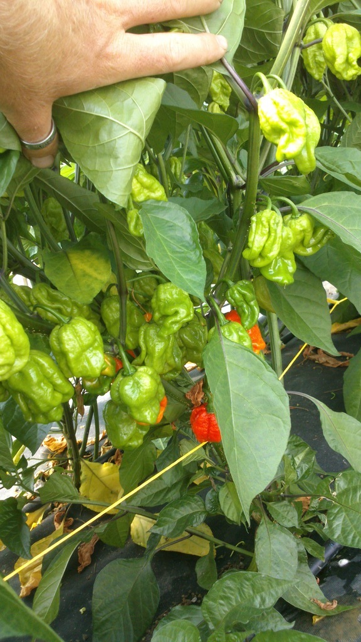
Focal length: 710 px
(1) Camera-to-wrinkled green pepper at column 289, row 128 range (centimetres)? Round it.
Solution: Approximately 40 cm
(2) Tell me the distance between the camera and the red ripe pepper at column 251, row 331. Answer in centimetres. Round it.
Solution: Approximately 57 cm
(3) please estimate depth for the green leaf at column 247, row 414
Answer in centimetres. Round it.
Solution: Approximately 44 cm
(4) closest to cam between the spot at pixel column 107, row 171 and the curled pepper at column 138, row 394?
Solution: The spot at pixel column 107, row 171
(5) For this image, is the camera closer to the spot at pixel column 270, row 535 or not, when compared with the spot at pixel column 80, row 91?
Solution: No
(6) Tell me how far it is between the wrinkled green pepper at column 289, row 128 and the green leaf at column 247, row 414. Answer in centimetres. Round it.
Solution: Approximately 17 cm
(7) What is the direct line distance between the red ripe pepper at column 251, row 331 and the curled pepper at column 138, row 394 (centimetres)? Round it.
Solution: Approximately 13 cm
